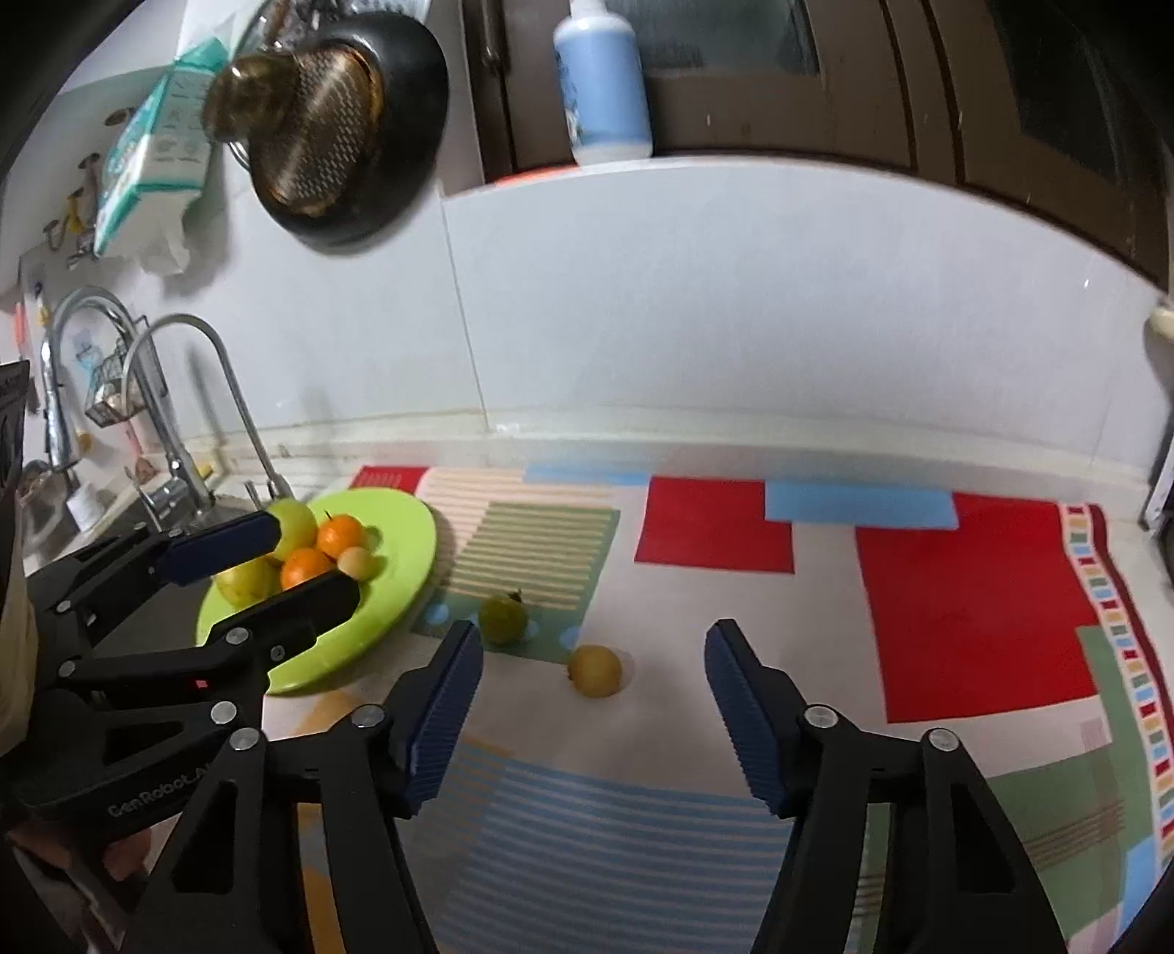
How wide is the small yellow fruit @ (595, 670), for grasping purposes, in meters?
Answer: About 0.027 m.
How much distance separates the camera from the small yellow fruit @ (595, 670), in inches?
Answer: About 7.9 in.
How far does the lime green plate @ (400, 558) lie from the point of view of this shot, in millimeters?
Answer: About 299 mm.
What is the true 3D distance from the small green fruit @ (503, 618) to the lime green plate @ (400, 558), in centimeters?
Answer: About 11.1 cm.
